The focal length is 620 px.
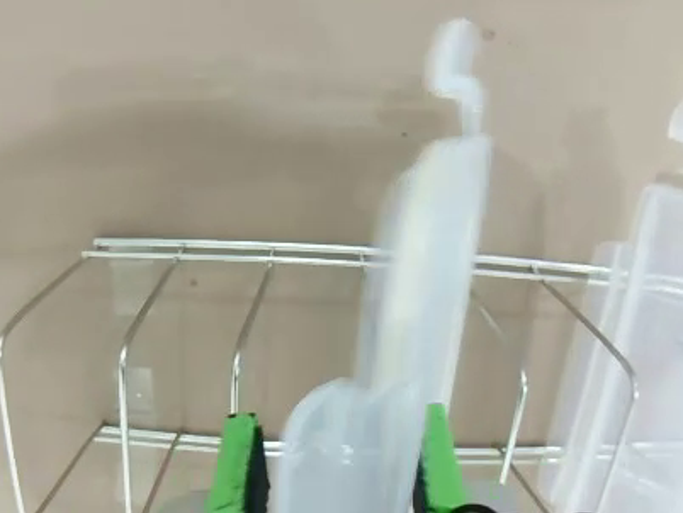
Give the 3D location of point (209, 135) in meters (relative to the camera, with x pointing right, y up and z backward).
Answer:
(-0.052, 0.049, -0.242)

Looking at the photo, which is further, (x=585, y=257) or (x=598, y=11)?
(x=585, y=257)

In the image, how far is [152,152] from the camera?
242 mm

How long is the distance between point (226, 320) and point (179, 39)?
0.387 ft

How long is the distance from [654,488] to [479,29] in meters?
0.25

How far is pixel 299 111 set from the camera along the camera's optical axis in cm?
24.2

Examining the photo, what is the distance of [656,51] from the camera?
24.3 cm

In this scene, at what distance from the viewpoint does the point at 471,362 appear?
0.27m

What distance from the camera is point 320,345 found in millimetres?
263

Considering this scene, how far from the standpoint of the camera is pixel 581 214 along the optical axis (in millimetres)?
258

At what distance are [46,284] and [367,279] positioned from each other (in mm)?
140

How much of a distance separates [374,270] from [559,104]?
0.11m

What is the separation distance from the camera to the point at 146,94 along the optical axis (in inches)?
9.31

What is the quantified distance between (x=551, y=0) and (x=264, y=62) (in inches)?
4.81

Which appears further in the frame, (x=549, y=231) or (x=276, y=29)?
(x=549, y=231)

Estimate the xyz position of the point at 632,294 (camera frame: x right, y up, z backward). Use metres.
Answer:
(0.135, -0.016, -0.266)

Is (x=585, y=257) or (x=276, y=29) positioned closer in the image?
(x=276, y=29)

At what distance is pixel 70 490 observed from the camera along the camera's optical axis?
27.3cm

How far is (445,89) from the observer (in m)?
0.24

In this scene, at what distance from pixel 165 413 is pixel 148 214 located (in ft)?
0.30

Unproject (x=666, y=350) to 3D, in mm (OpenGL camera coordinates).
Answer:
(159, -43, -272)
